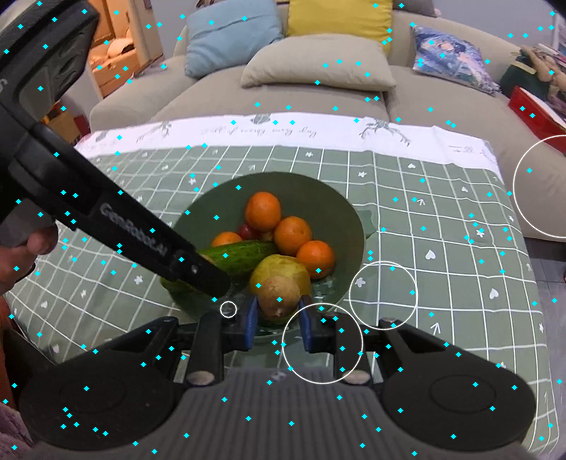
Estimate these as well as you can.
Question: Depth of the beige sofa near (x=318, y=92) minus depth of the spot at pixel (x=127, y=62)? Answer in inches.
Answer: About -77.8 in

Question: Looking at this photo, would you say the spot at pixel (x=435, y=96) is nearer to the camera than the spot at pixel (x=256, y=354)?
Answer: No

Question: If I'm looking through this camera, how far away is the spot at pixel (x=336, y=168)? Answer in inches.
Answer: About 16.8 in

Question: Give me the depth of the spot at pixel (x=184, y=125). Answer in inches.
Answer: About 24.2 in

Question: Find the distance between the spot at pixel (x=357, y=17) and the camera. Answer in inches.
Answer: About 29.1 in

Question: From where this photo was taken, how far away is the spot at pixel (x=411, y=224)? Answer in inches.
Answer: About 13.3 in

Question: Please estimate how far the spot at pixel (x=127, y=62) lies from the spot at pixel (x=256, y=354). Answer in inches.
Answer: About 159.5 in

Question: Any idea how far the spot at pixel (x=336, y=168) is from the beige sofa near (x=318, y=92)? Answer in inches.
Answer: About 13.6 in

